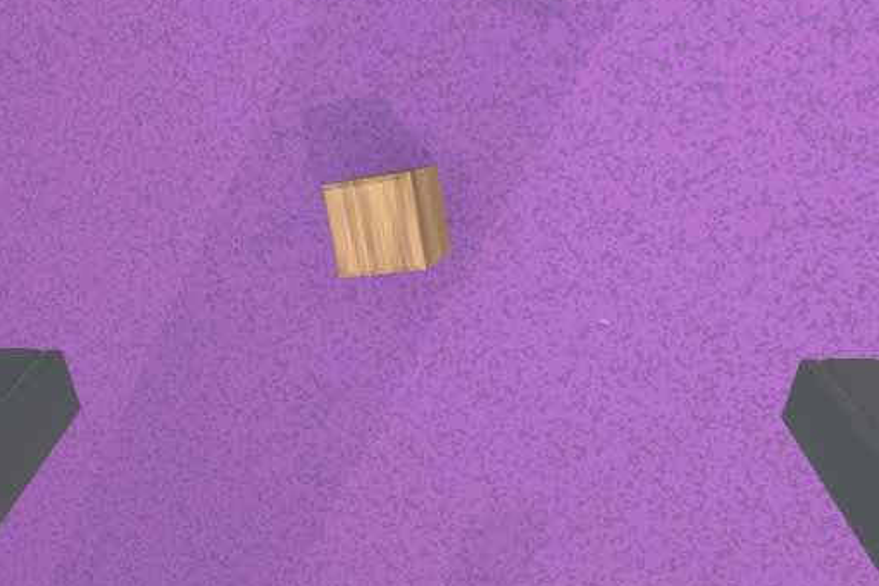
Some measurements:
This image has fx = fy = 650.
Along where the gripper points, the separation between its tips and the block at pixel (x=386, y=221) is 76 millimetres.
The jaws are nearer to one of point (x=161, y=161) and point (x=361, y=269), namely point (x=361, y=269).
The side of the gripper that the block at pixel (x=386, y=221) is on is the left.
